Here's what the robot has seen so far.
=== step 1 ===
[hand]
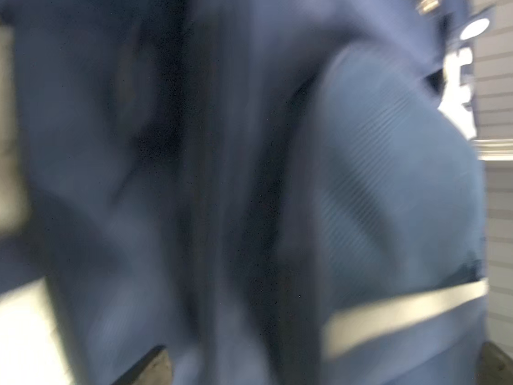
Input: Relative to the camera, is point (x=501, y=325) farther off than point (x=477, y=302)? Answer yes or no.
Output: yes
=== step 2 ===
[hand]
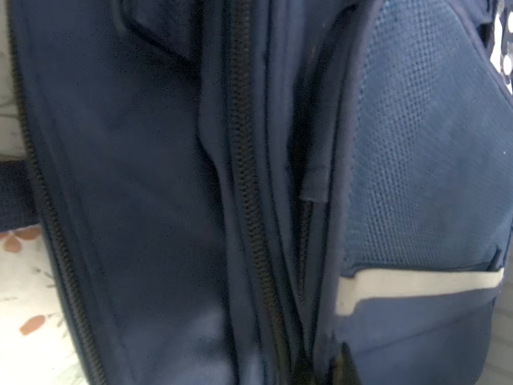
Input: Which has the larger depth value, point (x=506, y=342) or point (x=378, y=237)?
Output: point (x=506, y=342)
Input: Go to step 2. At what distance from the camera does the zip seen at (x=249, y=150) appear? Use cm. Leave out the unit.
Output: 9
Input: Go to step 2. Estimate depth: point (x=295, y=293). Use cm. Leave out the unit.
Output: 9
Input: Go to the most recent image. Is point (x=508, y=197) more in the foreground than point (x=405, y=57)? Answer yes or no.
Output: no
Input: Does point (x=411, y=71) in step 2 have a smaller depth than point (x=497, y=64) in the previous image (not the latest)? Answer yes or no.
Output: yes
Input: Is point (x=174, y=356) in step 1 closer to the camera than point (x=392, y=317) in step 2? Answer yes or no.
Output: no
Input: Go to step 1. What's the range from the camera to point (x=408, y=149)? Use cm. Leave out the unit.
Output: 12
